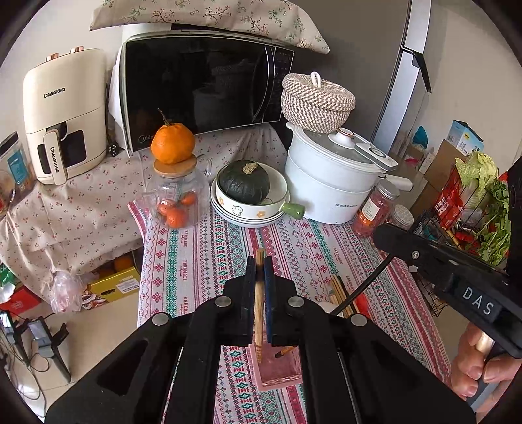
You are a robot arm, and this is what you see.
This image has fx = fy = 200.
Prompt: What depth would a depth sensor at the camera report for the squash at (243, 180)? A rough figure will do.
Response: 37 centimeters

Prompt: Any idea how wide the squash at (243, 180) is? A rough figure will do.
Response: 10 centimeters

